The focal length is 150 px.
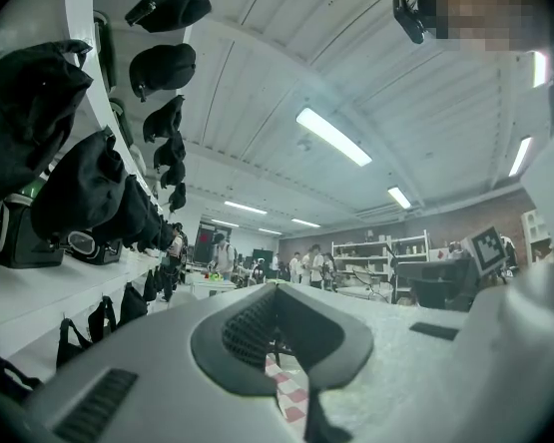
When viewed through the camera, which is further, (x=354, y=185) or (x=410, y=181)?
(x=354, y=185)

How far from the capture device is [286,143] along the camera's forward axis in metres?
2.087

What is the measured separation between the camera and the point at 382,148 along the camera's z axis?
64.38 inches

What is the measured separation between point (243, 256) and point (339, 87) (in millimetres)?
4870

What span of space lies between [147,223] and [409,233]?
495.2 centimetres

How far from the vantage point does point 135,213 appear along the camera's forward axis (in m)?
0.348

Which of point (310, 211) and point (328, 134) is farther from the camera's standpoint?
point (310, 211)

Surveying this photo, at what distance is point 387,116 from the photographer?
52.46 inches

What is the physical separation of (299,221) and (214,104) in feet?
13.060

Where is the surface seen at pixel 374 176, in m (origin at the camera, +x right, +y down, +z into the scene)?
(1.928, -0.865, 2.591)

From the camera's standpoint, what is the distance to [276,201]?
13.952 ft

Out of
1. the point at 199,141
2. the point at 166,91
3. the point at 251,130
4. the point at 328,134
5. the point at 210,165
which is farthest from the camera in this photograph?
the point at 210,165

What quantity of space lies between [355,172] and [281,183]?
4.794ft

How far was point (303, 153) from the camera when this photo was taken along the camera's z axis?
2268 mm

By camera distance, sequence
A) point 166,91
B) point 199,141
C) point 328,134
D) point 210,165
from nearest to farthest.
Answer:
1. point 166,91
2. point 328,134
3. point 199,141
4. point 210,165

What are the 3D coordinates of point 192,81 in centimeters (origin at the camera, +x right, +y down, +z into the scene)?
(-93.4, -153.8, 111.7)

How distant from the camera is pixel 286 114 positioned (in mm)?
1589

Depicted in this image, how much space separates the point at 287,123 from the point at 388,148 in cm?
144.0

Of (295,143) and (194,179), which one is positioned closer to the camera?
(295,143)

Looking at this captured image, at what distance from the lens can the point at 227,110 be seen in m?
1.554

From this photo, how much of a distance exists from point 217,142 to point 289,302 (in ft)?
8.652

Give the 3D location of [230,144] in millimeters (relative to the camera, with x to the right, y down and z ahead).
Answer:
(-757, -1248, 2183)

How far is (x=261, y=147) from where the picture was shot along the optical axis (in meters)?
2.215
